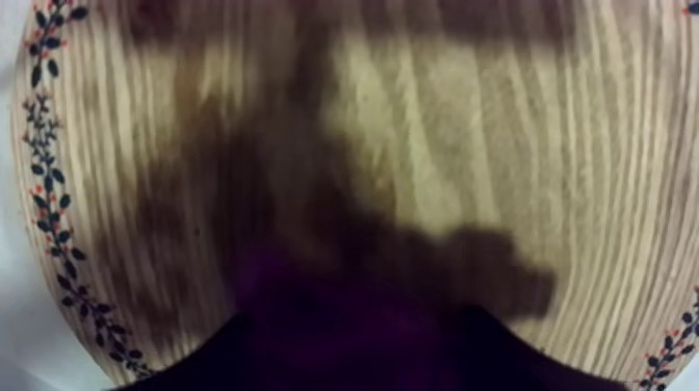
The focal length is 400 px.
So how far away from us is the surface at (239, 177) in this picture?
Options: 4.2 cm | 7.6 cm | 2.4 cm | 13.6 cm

13.6 cm

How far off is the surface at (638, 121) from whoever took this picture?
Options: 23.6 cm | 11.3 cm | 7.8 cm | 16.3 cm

11.3 cm

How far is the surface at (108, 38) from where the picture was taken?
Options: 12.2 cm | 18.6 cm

12.2 cm

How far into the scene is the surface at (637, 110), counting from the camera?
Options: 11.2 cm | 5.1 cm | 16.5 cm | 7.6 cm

11.2 cm

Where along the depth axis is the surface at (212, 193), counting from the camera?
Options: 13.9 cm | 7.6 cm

13.9 cm

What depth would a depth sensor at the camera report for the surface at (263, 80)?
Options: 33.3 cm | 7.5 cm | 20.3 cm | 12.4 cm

12.4 cm

